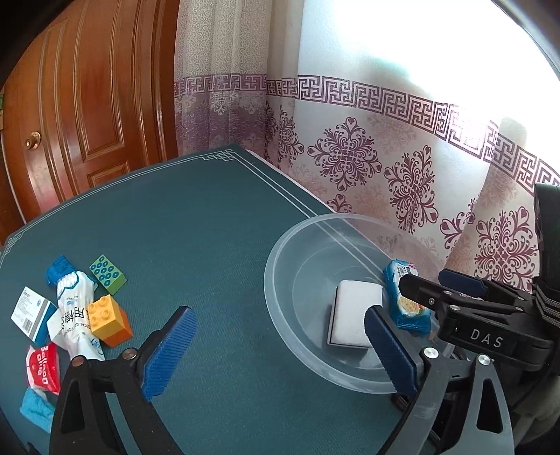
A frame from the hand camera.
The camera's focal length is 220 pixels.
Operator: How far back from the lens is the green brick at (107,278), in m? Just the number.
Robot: 0.19
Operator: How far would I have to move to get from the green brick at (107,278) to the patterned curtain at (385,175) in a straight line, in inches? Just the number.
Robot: 17
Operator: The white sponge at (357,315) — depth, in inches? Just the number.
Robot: 7
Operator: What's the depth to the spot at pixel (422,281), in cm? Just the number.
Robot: 13
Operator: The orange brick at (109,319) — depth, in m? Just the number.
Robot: 0.14
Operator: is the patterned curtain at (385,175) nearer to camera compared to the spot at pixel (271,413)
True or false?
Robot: false
